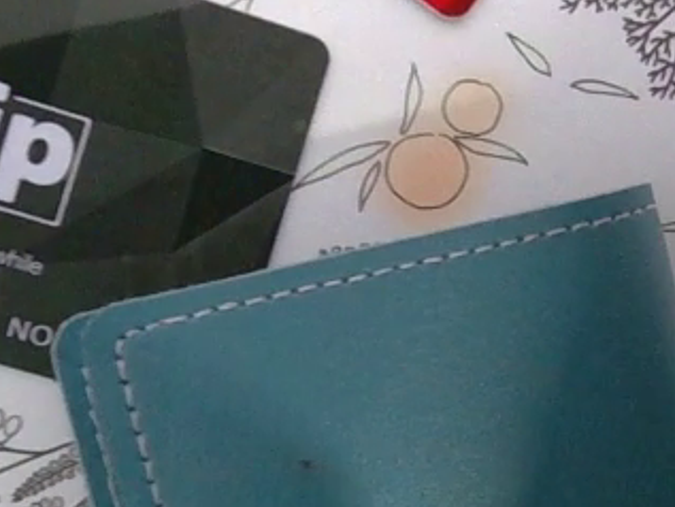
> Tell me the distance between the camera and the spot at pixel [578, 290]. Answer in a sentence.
The distance between the lens and the spot at pixel [578, 290] is 113 mm.
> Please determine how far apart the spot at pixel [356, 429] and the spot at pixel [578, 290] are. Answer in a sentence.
The spot at pixel [578, 290] lies at a distance from the spot at pixel [356, 429] of about 32 mm.
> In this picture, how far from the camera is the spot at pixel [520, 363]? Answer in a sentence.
In camera coordinates, the spot at pixel [520, 363] has a depth of 110 mm.
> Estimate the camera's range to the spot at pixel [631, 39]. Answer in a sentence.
From the lens, the spot at pixel [631, 39] is about 132 mm away.
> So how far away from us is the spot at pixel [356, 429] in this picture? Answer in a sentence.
Seen from the camera, the spot at pixel [356, 429] lies at a depth of 107 mm.
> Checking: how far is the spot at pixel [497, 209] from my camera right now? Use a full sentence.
The camera's distance to the spot at pixel [497, 209] comes out to 129 mm.
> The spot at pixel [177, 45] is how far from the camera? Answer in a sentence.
In camera coordinates, the spot at pixel [177, 45] has a depth of 125 mm.
